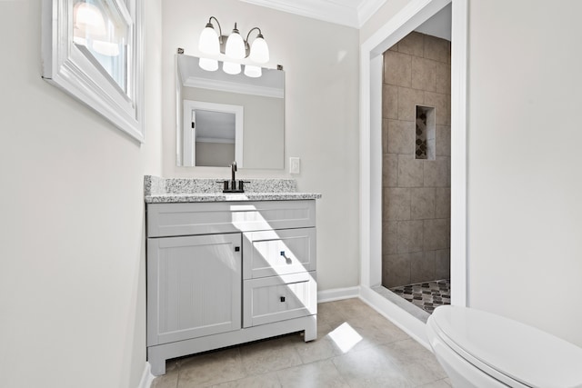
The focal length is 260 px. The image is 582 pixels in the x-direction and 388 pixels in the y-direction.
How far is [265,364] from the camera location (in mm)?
1388

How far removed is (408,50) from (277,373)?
109 inches

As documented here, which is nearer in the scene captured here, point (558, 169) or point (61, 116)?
point (61, 116)

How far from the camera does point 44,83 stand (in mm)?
463

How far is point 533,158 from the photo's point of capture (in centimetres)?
107

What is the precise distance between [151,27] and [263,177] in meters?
1.12

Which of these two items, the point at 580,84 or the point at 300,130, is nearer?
the point at 580,84

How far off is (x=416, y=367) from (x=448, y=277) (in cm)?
157

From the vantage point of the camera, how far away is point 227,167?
6.35ft

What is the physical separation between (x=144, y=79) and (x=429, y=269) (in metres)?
2.74

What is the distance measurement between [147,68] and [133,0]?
1.09 ft

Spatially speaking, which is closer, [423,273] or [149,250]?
[149,250]

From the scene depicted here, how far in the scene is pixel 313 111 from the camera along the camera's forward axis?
2.13 metres

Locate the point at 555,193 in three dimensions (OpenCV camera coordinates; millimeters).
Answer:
(999, -3, 1001)

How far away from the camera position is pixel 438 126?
2.57 m

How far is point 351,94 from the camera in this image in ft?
7.38

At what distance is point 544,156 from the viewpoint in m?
1.04

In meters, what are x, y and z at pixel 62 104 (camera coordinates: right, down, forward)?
(-0.45, -0.18, 0.52)

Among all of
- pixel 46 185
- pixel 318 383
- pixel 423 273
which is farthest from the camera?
pixel 423 273

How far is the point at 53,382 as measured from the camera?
0.49 meters

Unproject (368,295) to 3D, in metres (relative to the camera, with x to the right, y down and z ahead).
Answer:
(0.63, 0.82, 2.14)

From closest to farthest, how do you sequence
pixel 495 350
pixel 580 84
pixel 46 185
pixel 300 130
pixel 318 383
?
pixel 46 185, pixel 495 350, pixel 580 84, pixel 318 383, pixel 300 130

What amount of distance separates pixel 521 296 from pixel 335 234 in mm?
1259
